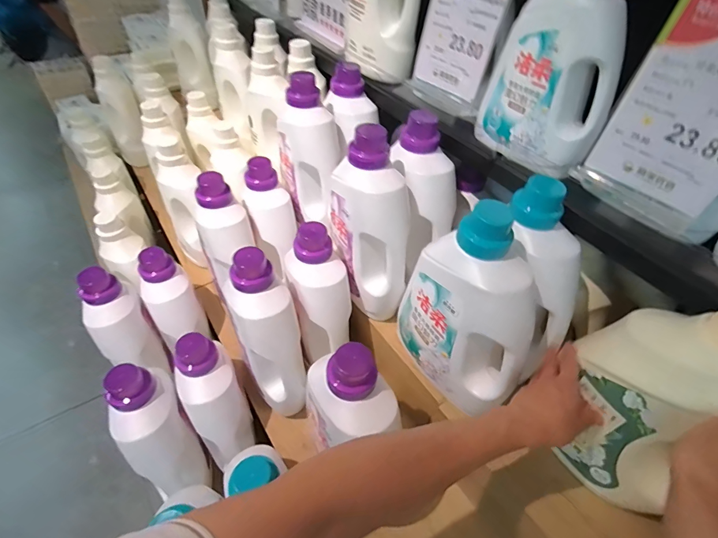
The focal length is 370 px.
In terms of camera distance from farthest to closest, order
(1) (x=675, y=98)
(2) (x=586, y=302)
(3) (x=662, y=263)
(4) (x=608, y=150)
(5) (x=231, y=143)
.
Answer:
1. (5) (x=231, y=143)
2. (2) (x=586, y=302)
3. (3) (x=662, y=263)
4. (4) (x=608, y=150)
5. (1) (x=675, y=98)

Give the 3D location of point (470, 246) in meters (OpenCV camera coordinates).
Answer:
(0.146, -0.030, 0.488)

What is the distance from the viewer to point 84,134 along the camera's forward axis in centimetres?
121.8

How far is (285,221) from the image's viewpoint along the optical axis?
79.5 centimetres

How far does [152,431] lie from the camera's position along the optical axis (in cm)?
58.3

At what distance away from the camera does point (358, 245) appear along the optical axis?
64.0cm

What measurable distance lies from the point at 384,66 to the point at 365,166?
1.048ft

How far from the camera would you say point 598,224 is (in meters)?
0.573

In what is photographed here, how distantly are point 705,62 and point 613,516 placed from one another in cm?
57.1

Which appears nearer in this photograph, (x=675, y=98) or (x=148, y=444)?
(x=675, y=98)

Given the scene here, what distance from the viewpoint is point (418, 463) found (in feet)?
1.062

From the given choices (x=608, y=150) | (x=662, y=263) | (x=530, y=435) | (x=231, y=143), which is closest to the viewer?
(x=530, y=435)

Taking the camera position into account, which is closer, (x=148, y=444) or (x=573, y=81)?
(x=573, y=81)

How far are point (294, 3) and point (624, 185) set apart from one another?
42.43 inches

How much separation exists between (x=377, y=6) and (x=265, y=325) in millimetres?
645

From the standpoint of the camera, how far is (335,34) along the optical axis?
96.6cm

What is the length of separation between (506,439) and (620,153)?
1.264 ft

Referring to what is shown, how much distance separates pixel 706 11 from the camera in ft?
1.258

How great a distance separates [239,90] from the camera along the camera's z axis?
39.84 inches

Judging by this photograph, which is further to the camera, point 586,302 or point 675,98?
point 586,302

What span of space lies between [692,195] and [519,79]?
27.0cm

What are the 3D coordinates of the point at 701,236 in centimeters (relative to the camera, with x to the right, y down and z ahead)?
(42.4, -4.0, 46.3)

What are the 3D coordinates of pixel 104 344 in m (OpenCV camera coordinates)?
(-0.498, 0.148, 0.731)
